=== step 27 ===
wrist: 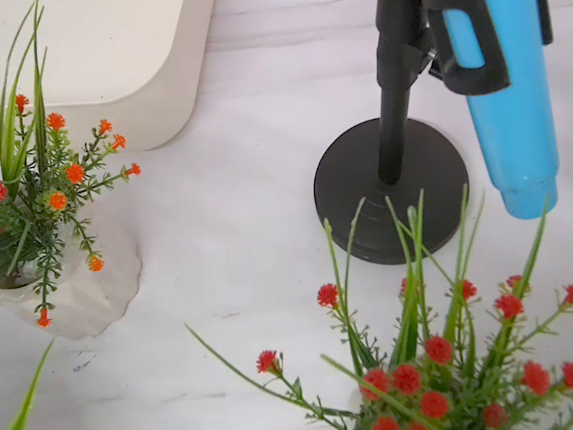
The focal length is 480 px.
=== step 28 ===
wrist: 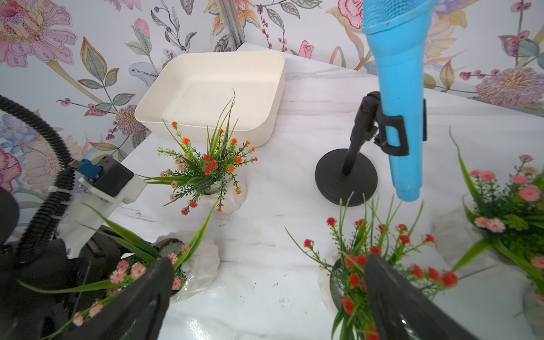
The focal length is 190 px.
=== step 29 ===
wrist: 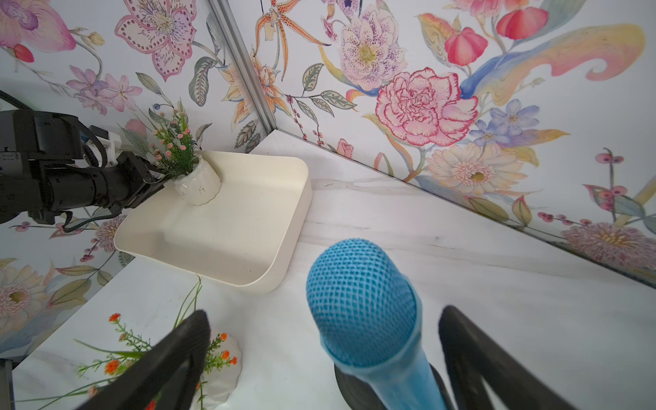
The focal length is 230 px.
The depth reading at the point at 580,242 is 340 millimeters.
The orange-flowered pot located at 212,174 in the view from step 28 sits 264 millimeters from the camera.
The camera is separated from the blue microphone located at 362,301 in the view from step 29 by 87 millimeters.
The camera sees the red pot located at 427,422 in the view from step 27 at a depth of 154 millimeters.
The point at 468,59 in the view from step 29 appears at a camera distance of 279 millimeters.
